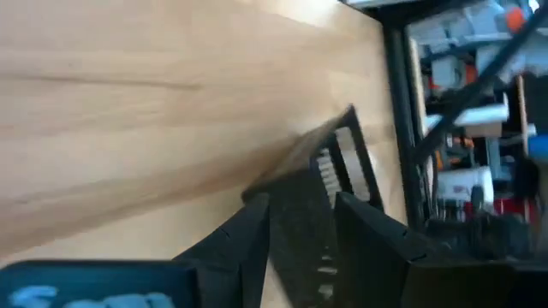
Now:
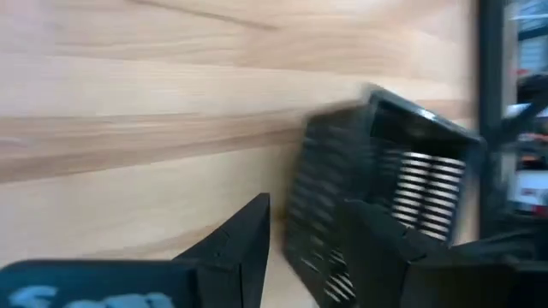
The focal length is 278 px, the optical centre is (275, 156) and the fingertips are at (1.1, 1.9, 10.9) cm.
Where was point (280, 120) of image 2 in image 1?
[213, 171]
